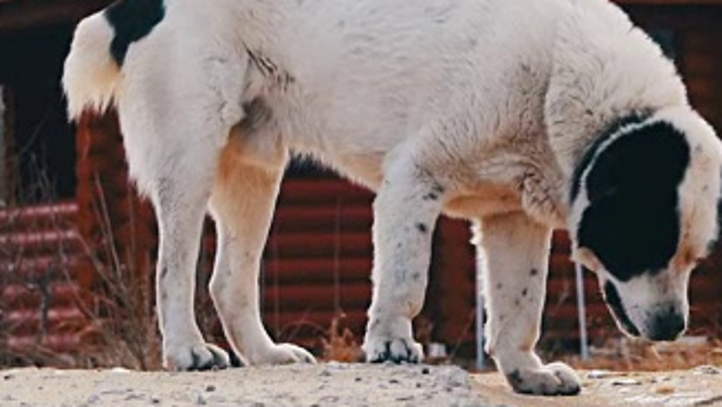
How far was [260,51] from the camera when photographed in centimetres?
990

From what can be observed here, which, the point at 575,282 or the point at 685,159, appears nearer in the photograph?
the point at 685,159

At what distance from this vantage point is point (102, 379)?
30.1 ft

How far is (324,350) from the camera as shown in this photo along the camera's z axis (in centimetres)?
1551

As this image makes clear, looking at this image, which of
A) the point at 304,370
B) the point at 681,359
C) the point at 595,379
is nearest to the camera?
the point at 304,370

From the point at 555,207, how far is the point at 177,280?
4.70 feet

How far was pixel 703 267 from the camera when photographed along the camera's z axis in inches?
787

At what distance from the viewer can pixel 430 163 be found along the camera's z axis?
30.7ft

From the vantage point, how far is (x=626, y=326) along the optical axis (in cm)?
941

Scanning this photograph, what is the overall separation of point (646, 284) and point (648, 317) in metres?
0.12

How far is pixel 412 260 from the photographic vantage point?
30.4 ft

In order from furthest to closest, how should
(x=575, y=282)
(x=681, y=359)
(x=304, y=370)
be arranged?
1. (x=575, y=282)
2. (x=681, y=359)
3. (x=304, y=370)

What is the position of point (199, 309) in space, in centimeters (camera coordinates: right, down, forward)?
(-88, 58, 1437)

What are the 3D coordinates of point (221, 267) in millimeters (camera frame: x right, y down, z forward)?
(-534, 244, 10076)

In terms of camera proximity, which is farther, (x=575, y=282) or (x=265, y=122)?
(x=575, y=282)

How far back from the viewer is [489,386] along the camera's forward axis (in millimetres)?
10368

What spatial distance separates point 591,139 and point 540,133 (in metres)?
0.21

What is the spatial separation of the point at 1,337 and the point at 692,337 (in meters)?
4.59

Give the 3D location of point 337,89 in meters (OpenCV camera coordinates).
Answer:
(-0.09, -0.42, 9.73)

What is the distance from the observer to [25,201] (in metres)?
19.3

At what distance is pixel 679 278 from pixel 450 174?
2.93 ft

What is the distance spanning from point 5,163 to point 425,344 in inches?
130

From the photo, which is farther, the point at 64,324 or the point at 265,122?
the point at 64,324
